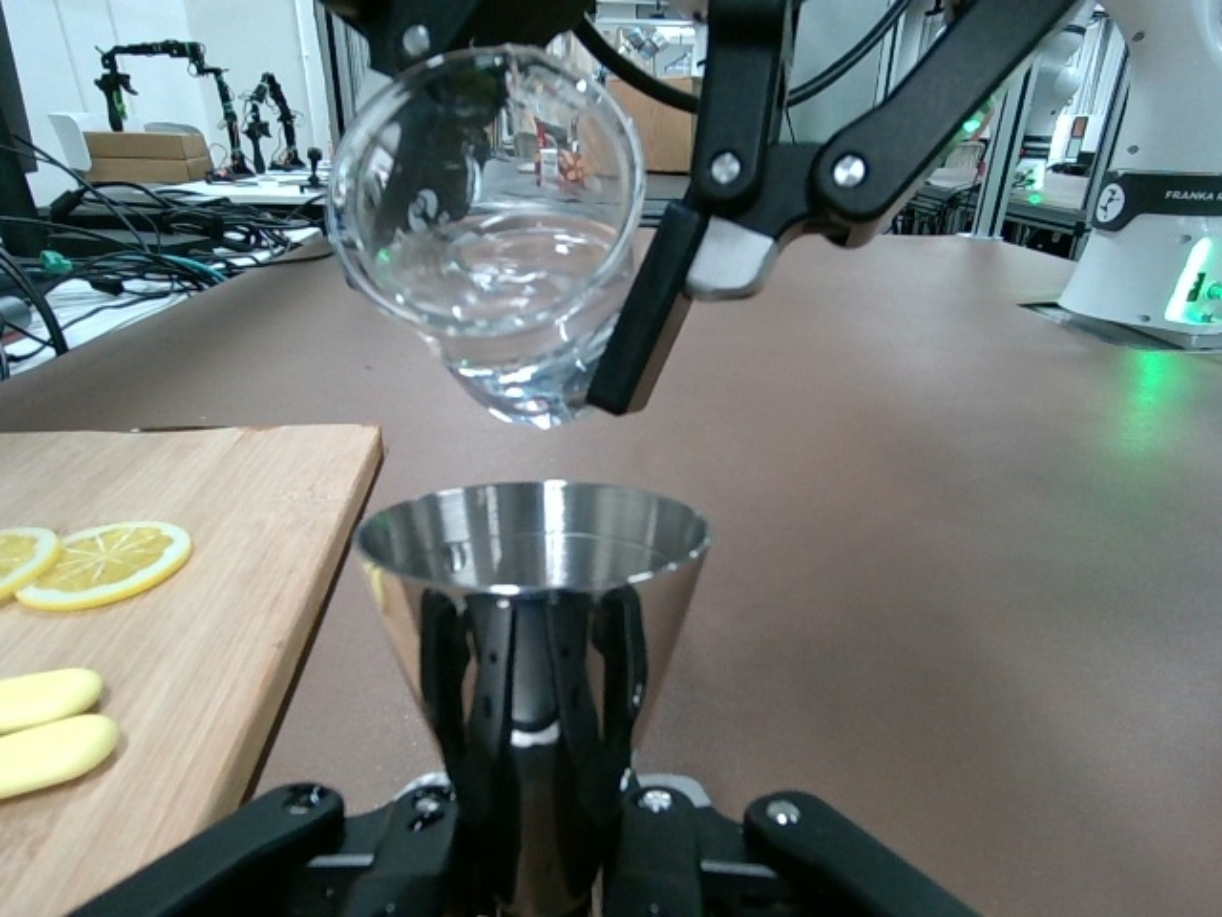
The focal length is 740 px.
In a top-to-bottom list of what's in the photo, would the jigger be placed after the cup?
Yes.
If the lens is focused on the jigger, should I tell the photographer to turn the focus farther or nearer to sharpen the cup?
Farther.
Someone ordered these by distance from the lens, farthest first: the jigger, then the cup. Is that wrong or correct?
Wrong.
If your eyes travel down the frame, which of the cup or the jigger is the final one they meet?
The jigger.
